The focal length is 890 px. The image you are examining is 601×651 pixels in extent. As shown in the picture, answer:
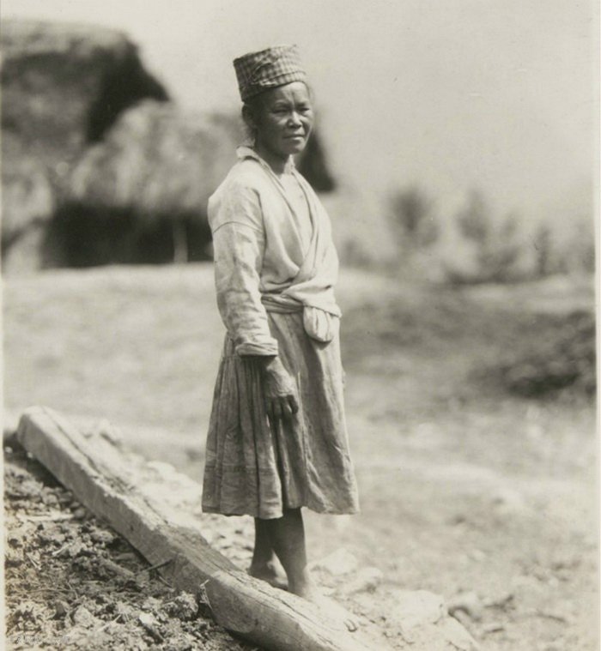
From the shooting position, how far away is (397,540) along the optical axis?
6352 mm

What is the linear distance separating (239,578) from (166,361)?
22.9ft

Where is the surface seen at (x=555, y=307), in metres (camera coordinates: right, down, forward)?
(3.36, -0.24, 11.78)

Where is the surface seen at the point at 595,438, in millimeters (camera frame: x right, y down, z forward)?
(3046, 1170, 9219)

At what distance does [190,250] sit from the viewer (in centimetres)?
1309

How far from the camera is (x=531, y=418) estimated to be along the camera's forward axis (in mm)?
9680

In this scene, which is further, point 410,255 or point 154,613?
point 410,255

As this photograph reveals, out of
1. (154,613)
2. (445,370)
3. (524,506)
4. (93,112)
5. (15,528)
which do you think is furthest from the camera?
(93,112)

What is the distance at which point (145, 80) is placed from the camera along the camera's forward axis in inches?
496

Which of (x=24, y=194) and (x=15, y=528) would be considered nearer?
(x=15, y=528)

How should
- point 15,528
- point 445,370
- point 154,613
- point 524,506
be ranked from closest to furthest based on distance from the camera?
point 154,613, point 15,528, point 524,506, point 445,370

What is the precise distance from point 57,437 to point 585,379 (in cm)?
708

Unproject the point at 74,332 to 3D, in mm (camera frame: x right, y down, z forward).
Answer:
(-2699, 82, 10648)

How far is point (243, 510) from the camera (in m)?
3.60

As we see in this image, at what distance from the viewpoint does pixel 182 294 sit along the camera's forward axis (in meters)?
11.6

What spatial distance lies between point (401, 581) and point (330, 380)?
7.70 ft

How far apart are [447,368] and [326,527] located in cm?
484

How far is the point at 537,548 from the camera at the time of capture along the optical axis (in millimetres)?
6609

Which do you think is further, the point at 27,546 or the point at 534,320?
the point at 534,320

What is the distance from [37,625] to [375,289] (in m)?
9.09

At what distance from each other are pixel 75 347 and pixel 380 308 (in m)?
3.94

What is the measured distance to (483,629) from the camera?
5141 mm

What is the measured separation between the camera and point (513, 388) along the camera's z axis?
33.7ft
